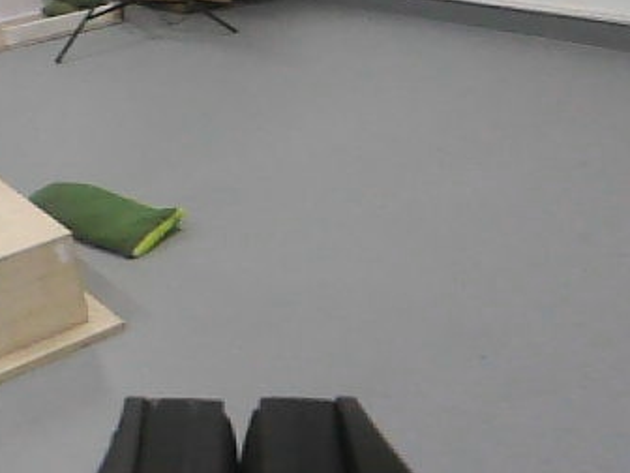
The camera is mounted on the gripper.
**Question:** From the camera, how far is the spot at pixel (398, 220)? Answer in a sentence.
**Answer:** The distance between the lens and the spot at pixel (398, 220) is 2.25 m.

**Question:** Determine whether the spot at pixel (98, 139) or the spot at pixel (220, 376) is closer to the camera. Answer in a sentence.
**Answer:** In this photo, of the spot at pixel (98, 139) and the spot at pixel (220, 376), the one closer to the camera is the spot at pixel (220, 376).

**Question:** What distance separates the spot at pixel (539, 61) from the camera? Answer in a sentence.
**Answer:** Judging by eye, the spot at pixel (539, 61) is 3.34 m from the camera.

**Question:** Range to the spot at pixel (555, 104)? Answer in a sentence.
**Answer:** The image puts the spot at pixel (555, 104) at a depth of 2.90 m.

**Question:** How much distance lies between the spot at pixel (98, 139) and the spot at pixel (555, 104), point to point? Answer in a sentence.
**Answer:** In the real scene, the spot at pixel (98, 139) and the spot at pixel (555, 104) are separated by 1.45 m, point to point.

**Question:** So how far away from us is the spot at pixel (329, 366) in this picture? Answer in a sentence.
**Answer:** The spot at pixel (329, 366) appears at a camera distance of 1.71 m.

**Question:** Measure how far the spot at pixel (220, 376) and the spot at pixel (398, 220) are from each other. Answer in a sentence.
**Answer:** In the real scene, the spot at pixel (220, 376) and the spot at pixel (398, 220) are separated by 0.72 m, point to point.

